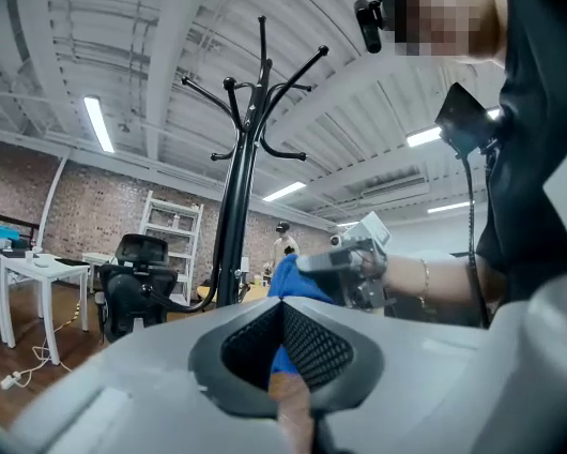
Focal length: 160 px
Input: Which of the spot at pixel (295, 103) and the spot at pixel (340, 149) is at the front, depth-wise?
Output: the spot at pixel (295, 103)
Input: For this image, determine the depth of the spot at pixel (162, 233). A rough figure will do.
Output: 2.8 m
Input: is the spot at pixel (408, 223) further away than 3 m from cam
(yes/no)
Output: yes
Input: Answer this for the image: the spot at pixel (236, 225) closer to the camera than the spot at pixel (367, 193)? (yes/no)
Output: yes
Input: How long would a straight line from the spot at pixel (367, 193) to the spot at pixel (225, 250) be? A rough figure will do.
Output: 3.8 m
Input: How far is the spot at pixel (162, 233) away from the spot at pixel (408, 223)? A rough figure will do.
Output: 6.6 m
